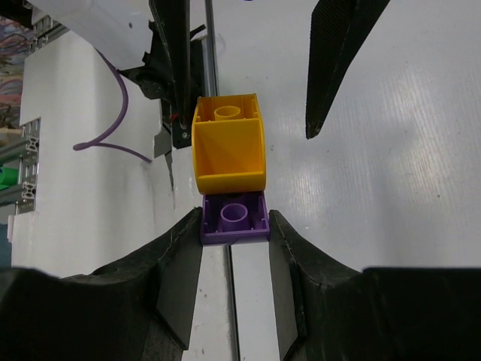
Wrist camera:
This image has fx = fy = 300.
Input: What's the distance from the claw tips to the purple lego @ (x=234, y=218)? Tell me briefly.
Output: The gap between the jaw tips and the purple lego @ (x=234, y=218) is about 7 millimetres.
